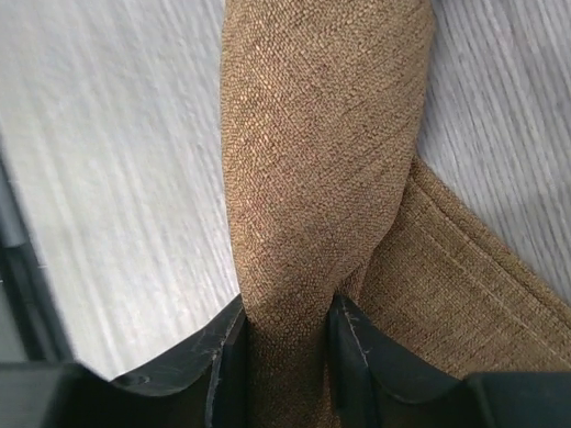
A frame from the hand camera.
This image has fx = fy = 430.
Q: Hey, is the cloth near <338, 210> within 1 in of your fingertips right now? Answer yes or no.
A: no
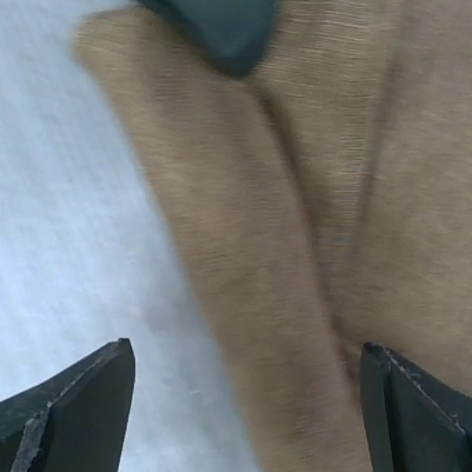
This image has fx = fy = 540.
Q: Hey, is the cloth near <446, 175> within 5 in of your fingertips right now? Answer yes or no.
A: yes
